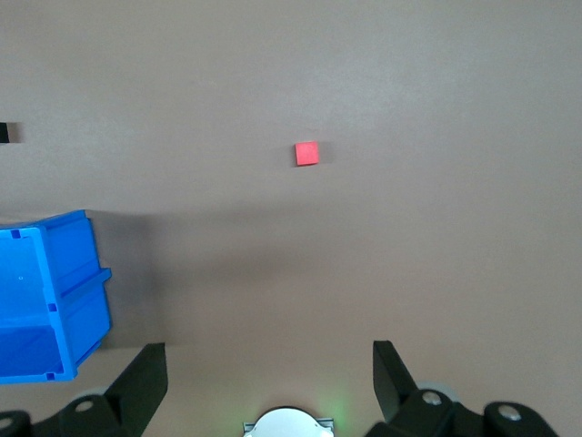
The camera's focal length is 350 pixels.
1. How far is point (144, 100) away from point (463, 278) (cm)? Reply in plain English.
The distance from point (144, 100) to point (463, 278) is 64.6 cm.
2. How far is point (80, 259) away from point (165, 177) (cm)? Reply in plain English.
The distance from point (80, 259) to point (165, 177) is 20.2 cm.
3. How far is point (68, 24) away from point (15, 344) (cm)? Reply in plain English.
The distance from point (68, 24) to point (15, 344) is 57.2 cm.
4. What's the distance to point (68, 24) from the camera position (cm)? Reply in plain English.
Measured from the camera, point (68, 24) is 57.6 cm away.
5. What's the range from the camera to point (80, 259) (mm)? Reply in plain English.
The estimated depth of point (80, 259) from the camera is 601 mm.
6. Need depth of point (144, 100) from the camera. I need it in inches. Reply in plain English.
From the lens, point (144, 100) is about 23.5 in away.
